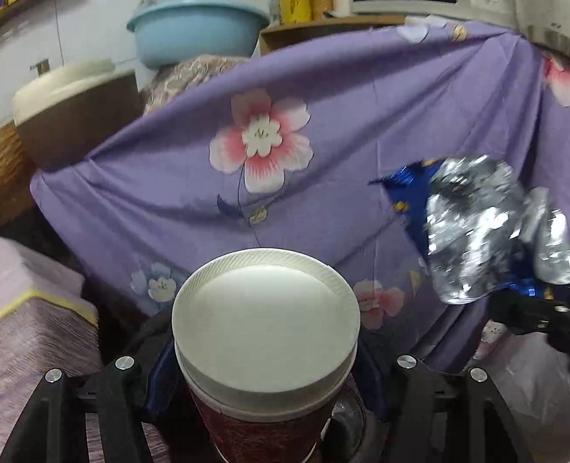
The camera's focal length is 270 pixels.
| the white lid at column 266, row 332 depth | 7.7cm. |
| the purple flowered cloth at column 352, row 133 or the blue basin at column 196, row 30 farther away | The blue basin. |
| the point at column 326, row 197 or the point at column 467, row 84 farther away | The point at column 326, row 197. |
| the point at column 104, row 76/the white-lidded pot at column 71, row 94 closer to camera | The white-lidded pot at column 71, row 94. |
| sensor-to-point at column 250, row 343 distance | 7.4cm. |
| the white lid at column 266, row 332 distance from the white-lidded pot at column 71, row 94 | 46.0cm. |
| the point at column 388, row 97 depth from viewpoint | 30.8cm. |
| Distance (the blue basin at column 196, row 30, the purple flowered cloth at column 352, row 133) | 38.4cm. |
